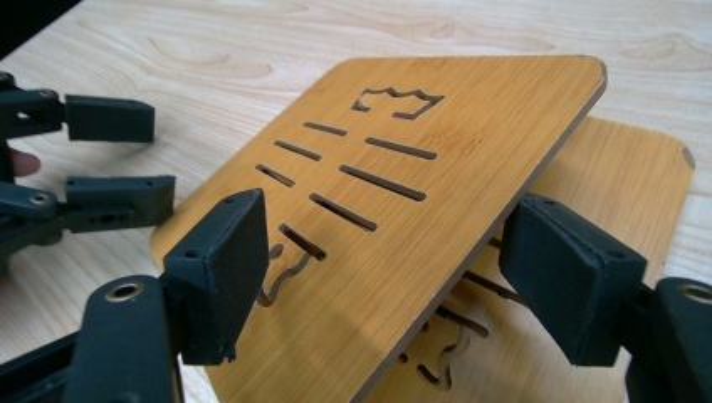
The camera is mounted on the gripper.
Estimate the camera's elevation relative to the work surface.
Around 130 mm

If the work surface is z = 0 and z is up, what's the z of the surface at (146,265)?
Around 0 mm

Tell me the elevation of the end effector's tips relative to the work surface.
Around 32 mm

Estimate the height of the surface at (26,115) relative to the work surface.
Around 48 mm

